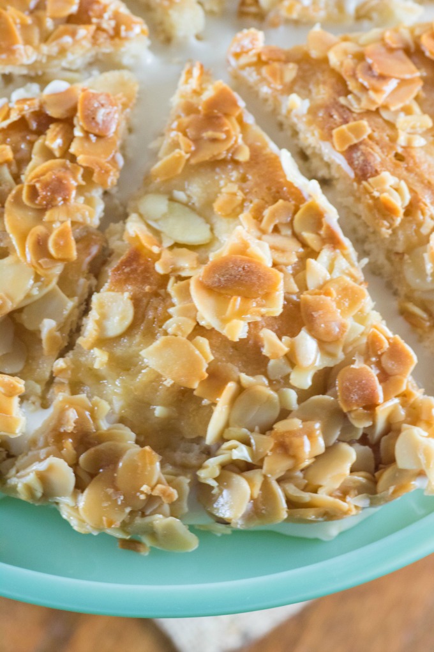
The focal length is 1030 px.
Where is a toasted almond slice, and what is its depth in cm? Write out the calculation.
Location: (390, 62)
Edges: (364, 50), (419, 75)
Size in the image = √((419 - 364)² + (75 - 50)²) = 60 px
True size ≈ 1.7 cm
Depth = focal length × true size / size in the image = 1030 × 1.7 / 60 = 29.2 cm
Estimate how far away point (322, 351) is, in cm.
25.9
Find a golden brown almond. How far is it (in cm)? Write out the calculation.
Location: (176, 360)
Edges: (148, 346), (205, 378)
Size in the image = √((205 - 148)² + (378 - 346)²) = 65 px
True size ≈ 1.6 cm
Depth = focal length × true size / size in the image = 1030 × 1.6 / 65 = 25.4 cm
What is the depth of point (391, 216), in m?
0.28
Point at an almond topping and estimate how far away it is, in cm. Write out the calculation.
Location: (240, 276)
Edges: (202, 272), (280, 282)
Size in the image = √((280 - 202)² + (282 - 272)²) = 79 px
True size ≈ 2.0 cm
Depth = focal length × true size / size in the image = 1030 × 2.0 / 79 = 26.1 cm
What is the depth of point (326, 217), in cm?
27.1
